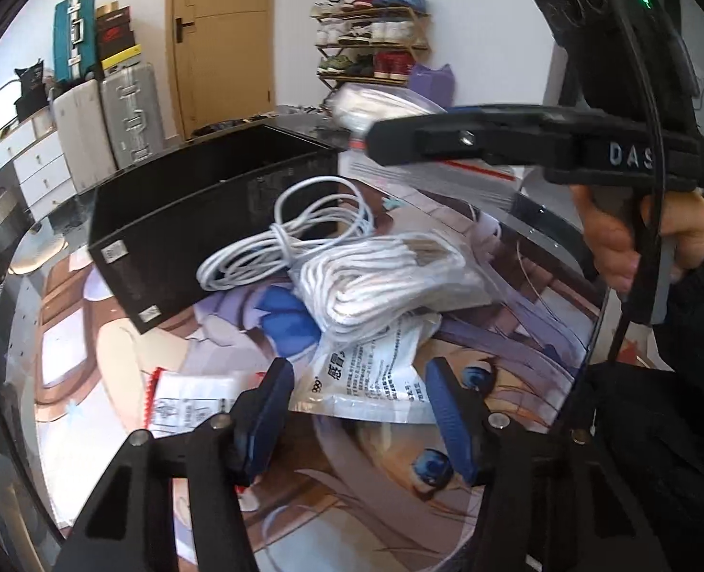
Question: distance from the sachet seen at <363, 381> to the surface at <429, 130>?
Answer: Approximately 10.6 centimeters.

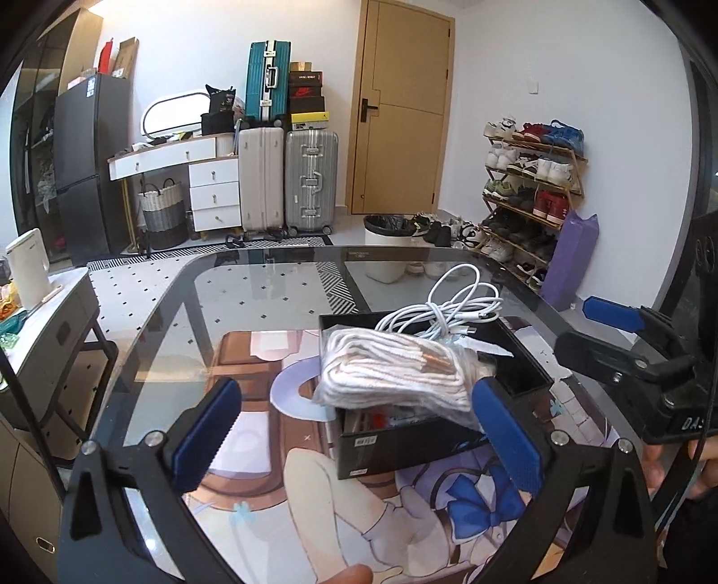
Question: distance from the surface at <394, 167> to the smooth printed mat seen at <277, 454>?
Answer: Approximately 249.3 centimeters.

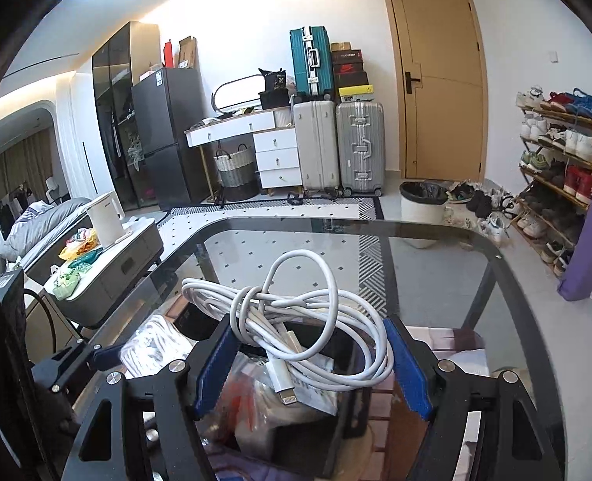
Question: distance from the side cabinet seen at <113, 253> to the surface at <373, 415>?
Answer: Approximately 103.9 centimeters.

